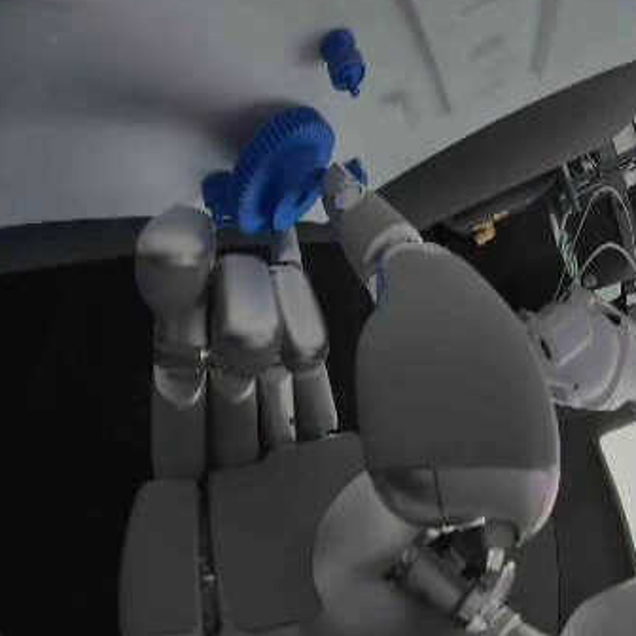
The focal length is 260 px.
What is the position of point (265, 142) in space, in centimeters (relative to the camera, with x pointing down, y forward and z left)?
(-6.0, 9.9, 2.3)

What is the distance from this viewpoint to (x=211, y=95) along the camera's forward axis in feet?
0.26

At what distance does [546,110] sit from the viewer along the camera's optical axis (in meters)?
0.14

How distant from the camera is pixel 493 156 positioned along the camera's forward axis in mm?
237

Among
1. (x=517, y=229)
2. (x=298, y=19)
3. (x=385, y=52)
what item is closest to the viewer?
(x=298, y=19)

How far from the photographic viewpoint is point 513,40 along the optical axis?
69 millimetres

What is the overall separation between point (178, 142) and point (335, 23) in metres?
0.08

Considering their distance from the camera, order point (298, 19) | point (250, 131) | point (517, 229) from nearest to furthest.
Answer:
point (298, 19) → point (250, 131) → point (517, 229)

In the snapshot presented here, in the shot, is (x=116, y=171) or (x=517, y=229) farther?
(x=517, y=229)

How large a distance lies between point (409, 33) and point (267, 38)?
5.7 centimetres

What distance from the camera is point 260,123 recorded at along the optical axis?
0.344ft

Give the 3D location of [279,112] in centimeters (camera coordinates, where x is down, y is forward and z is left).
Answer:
(-7.5, 10.2, 1.9)

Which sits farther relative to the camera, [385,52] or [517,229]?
[517,229]

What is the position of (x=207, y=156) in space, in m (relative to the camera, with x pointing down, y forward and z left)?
(-0.064, 0.112, 0.057)

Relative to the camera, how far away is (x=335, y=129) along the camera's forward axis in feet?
0.42

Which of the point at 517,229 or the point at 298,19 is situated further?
the point at 517,229

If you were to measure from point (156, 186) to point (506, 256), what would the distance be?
276.2 centimetres

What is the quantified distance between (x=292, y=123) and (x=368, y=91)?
0.04 metres

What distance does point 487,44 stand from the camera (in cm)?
7.1

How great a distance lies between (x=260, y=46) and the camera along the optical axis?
0.07 meters

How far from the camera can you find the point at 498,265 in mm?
2110

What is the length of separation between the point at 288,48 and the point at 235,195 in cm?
5.8
